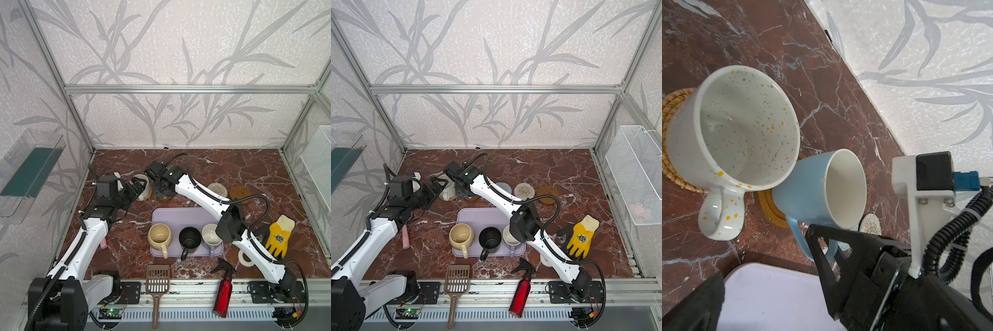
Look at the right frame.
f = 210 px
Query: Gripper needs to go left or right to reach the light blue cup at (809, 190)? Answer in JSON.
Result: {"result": "left"}
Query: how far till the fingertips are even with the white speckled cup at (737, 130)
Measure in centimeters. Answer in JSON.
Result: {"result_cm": 17.1}
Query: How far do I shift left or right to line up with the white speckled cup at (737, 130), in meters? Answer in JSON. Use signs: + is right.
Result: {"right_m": -0.095}
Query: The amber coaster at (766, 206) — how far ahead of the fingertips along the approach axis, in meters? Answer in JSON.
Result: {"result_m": 0.157}
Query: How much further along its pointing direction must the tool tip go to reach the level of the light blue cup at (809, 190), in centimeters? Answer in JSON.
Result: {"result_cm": 11.7}
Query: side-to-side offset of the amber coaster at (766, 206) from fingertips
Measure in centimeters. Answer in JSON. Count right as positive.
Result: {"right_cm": -6.9}
